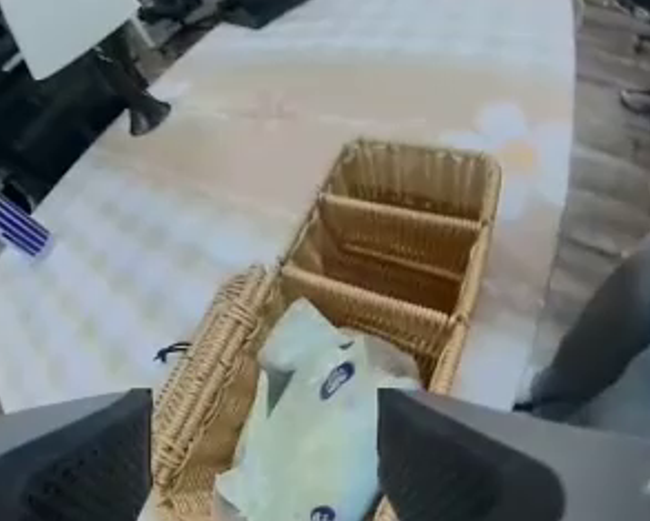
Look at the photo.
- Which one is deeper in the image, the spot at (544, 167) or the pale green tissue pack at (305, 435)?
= spot at (544, 167)
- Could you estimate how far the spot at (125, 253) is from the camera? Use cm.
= 40.2
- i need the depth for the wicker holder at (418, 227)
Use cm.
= 23.4
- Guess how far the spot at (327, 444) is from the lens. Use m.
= 0.173
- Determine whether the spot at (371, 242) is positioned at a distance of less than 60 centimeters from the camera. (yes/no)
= Yes
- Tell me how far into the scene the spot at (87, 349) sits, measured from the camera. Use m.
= 0.342
